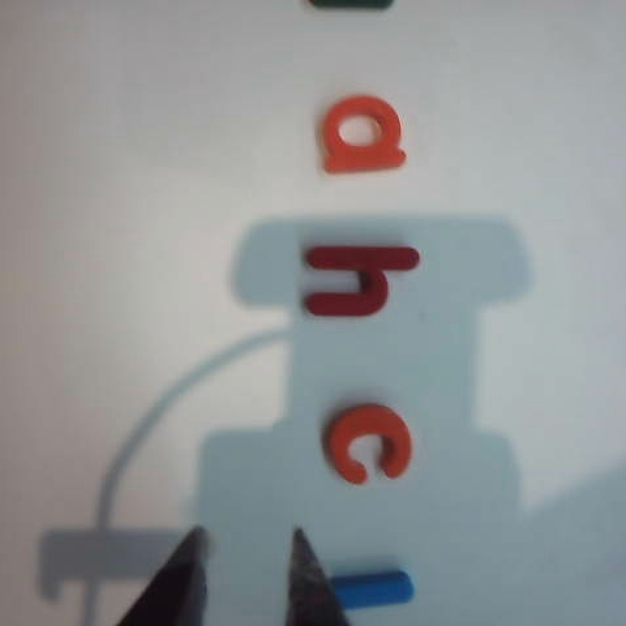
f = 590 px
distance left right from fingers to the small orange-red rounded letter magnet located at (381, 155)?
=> 3.0 cm right.
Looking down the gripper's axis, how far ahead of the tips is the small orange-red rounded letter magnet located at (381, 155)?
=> 10.8 cm.
